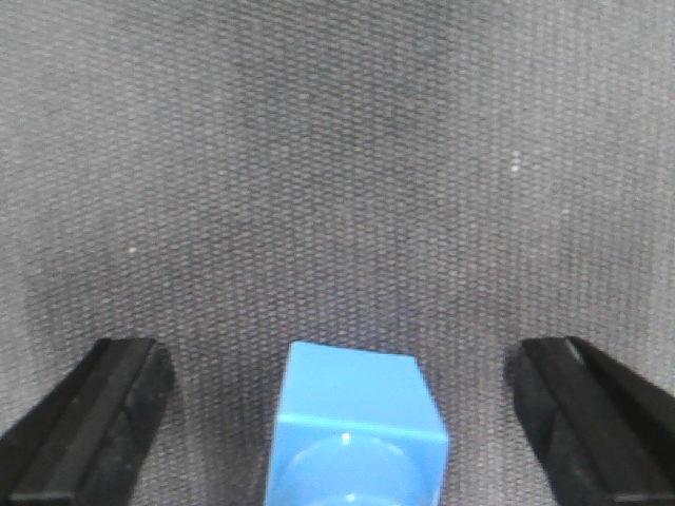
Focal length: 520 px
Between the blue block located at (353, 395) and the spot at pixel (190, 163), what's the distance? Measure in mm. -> 66
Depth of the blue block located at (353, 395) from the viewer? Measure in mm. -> 103
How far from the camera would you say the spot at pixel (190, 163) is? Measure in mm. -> 125
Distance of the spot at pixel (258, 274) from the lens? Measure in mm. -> 128
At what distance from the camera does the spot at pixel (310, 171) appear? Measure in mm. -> 124
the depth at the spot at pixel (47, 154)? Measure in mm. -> 127
